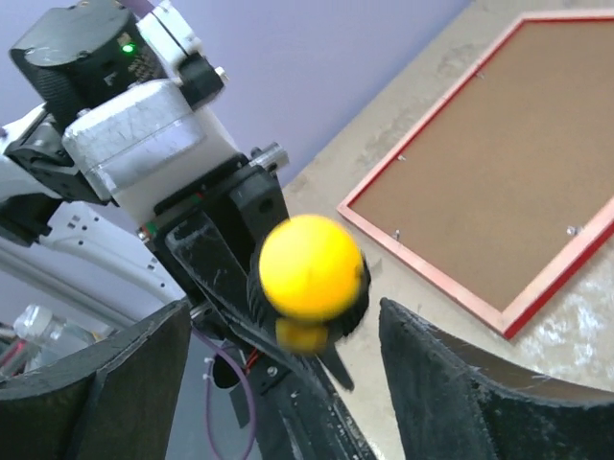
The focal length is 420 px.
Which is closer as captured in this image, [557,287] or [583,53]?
[557,287]

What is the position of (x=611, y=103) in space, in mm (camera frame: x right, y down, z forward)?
(348, -144, 490)

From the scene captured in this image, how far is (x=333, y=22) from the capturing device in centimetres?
76.5

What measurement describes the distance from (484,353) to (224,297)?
0.127 m

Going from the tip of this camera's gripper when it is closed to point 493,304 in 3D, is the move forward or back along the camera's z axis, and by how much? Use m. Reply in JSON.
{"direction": "forward", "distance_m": 0.286}

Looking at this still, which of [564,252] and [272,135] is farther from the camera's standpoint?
[272,135]

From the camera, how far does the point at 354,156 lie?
2.500ft

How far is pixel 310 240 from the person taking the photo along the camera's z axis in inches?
3.26

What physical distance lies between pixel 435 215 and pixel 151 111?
474 mm

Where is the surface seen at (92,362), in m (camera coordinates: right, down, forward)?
(-0.043, 0.027, 0.081)

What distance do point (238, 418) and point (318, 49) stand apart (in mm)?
642

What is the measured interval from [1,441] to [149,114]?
4.22 inches

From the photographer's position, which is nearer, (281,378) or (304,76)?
(281,378)

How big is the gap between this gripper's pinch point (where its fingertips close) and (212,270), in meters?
0.053

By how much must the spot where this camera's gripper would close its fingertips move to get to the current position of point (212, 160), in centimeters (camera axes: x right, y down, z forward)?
(-3.5, -6.0, 4.2)

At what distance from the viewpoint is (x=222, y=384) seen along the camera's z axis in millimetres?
623

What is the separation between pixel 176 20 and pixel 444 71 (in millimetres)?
695

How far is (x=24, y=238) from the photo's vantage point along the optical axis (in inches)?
17.75

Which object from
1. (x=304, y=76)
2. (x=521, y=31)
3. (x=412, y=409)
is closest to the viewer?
(x=412, y=409)

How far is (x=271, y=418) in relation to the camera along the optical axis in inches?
21.07

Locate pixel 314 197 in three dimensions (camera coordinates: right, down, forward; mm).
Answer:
(12, -59, 767)

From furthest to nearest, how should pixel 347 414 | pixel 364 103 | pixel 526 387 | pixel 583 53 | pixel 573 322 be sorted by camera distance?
1. pixel 364 103
2. pixel 583 53
3. pixel 347 414
4. pixel 573 322
5. pixel 526 387

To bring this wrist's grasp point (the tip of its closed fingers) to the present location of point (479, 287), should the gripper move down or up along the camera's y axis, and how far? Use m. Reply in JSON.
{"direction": "down", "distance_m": 0.034}

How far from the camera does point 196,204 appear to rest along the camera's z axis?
184mm

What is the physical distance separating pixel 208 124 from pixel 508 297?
371mm

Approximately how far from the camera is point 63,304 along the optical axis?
0.812 metres

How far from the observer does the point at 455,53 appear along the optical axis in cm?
75.9
